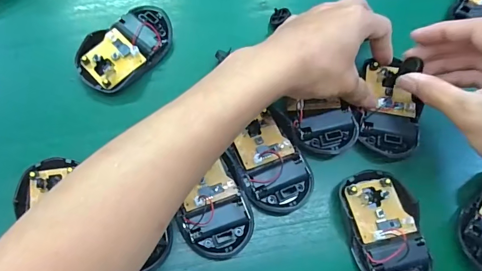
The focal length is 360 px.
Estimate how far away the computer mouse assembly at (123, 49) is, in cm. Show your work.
Edge pixels: (80, 77), (171, 23)
Physical span ≈ 9.7 cm
Apparent span = sqrt((171 - 80)^2 + (77 - 23)^2) = 106 px
Depth = focal length * physical span / apparent span = 360 * 9.7 / 106 = 32.9 cm
